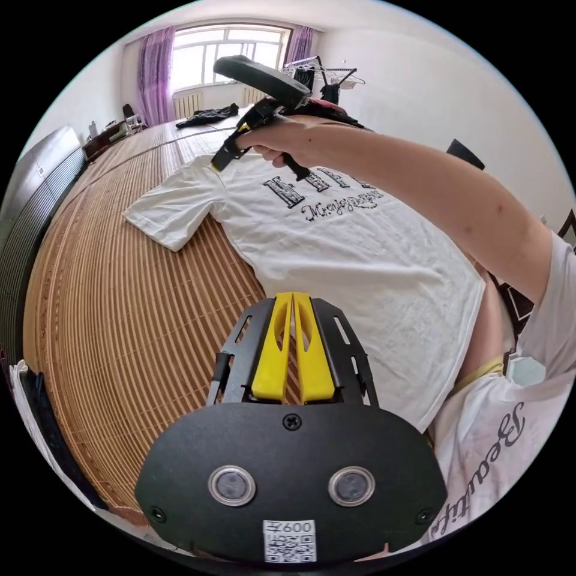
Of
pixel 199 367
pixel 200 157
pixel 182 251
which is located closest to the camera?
pixel 199 367

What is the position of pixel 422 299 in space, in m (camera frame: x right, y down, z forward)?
(0.408, 0.014, 0.437)

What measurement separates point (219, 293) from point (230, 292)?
26 millimetres

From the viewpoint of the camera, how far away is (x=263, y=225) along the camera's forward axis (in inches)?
17.27

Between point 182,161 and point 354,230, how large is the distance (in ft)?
2.730

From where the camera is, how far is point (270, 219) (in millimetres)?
452

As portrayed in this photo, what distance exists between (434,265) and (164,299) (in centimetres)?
87.9

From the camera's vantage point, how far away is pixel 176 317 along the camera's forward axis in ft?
1.007

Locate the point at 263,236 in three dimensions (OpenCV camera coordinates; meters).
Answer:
(-0.072, -0.150, 0.422)

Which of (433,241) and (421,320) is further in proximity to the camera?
(433,241)

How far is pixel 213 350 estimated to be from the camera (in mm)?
296

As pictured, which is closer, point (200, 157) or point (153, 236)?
point (153, 236)

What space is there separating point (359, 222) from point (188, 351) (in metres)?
0.608

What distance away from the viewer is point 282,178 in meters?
0.555

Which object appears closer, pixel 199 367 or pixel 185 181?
pixel 199 367

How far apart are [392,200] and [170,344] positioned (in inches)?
38.21

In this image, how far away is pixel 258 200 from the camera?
0.481 m

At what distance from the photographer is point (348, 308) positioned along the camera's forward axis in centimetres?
37.8

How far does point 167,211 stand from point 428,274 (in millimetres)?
897

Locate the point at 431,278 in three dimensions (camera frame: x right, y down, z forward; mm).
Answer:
(501, -57, 485)

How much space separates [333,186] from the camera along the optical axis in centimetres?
59.1

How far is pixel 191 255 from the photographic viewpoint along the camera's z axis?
1.230 ft

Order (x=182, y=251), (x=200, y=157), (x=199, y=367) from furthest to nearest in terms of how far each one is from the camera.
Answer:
1. (x=200, y=157)
2. (x=182, y=251)
3. (x=199, y=367)
